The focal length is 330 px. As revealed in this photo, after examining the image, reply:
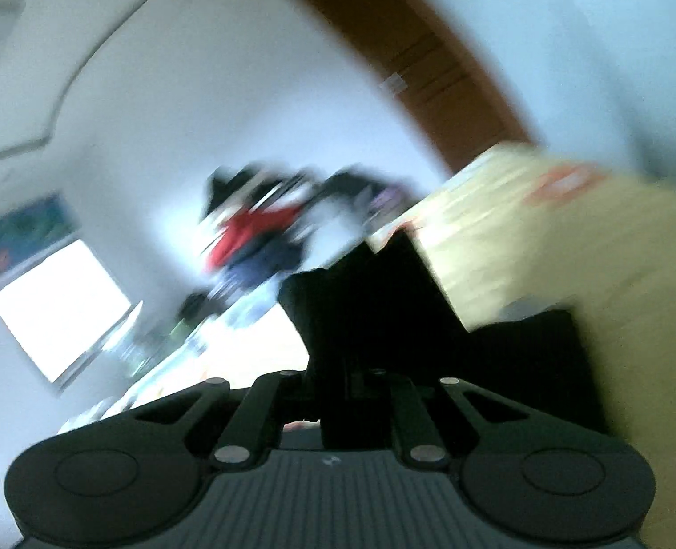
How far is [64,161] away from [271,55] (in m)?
2.423

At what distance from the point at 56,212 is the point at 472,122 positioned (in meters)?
3.830

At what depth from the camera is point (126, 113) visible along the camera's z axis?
2.335 metres

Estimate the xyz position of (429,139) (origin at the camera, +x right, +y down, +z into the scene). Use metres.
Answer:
(0.679, -0.994, 2.244)

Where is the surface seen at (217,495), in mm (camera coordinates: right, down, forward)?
(-19, 36, 42)

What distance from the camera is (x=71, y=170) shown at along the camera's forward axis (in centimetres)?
255.2

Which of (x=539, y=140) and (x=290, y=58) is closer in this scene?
(x=539, y=140)

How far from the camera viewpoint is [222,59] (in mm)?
2146

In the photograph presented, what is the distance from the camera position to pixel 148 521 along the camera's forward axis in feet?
0.108

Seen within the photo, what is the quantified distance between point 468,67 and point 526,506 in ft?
8.708

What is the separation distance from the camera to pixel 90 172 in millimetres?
2607

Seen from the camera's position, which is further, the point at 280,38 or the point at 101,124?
the point at 101,124

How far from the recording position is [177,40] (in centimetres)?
204.2

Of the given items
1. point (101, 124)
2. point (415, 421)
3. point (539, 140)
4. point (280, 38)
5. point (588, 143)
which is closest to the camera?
point (415, 421)

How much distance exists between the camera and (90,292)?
7.850 ft

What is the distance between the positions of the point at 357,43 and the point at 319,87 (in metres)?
0.457

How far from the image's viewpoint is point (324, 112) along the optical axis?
230.3 centimetres

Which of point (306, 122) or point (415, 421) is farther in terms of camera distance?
point (306, 122)

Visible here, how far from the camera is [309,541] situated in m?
0.035

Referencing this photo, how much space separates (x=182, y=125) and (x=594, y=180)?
114.36 inches

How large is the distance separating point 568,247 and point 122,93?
11.176ft

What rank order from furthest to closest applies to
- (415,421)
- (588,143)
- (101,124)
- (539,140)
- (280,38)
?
(101,124) > (280,38) > (539,140) > (588,143) > (415,421)

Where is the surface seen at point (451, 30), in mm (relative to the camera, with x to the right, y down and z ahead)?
(474, -1011, 1041)
